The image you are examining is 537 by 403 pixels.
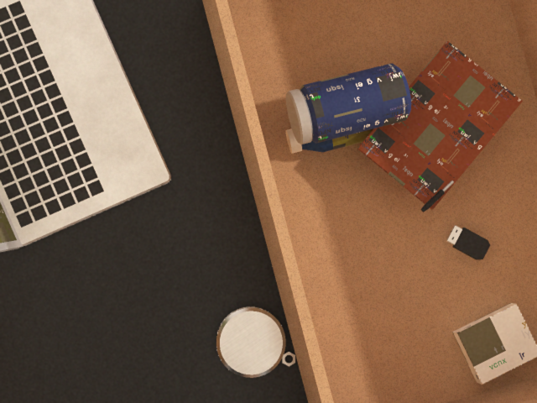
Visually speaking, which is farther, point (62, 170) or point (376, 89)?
point (62, 170)

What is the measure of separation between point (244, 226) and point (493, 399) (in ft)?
1.217

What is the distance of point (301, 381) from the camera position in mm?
1174

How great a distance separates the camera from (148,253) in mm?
1174

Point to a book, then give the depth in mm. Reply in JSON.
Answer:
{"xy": [441, 124], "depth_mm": 1139}

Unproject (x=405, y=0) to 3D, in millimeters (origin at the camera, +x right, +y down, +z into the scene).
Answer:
(178, -261, 1213)

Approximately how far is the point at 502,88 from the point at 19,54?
59.9 cm

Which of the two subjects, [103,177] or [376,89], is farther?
[103,177]

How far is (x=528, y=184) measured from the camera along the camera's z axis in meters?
1.205

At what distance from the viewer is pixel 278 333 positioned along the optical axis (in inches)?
44.95

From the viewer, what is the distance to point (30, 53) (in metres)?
1.170

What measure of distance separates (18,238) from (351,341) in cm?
43.3

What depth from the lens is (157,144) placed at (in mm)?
1174

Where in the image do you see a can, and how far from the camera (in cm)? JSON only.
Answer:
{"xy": [250, 342], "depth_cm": 113.9}

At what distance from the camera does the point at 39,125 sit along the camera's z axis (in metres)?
1.165

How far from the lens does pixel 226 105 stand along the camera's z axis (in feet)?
3.914

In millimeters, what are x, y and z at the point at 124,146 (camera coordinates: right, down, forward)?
(-180, -69, 1170)

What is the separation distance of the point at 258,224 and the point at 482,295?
0.988 feet
